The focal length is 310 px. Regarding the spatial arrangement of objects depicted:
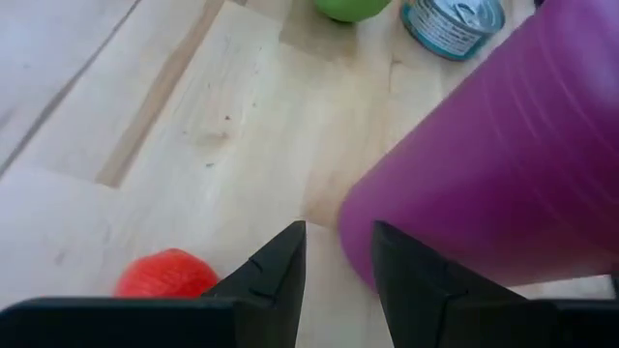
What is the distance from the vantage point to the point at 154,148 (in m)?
0.158

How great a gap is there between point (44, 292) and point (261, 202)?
95 mm

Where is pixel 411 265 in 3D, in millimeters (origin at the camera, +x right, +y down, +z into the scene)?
(23, 21, 73)

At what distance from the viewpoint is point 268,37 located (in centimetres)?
21.7

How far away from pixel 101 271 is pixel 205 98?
0.336 ft

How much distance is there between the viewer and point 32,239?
12.6cm

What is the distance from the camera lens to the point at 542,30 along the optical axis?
0.236ft

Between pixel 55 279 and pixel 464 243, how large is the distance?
6.04 inches

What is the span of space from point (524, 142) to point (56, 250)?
0.554 feet

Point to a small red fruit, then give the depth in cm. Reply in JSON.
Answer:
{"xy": [169, 275], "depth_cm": 10.5}

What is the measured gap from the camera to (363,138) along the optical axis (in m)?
0.205

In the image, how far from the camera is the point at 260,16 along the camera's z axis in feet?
0.732

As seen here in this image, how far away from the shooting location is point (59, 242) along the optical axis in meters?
0.129

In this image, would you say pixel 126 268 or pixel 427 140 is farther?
pixel 126 268

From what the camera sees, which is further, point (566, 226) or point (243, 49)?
point (243, 49)

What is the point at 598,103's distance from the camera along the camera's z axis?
0.062 metres

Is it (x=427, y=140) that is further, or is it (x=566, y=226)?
(x=427, y=140)

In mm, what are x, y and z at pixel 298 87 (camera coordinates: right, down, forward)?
(-9, -59, 206)
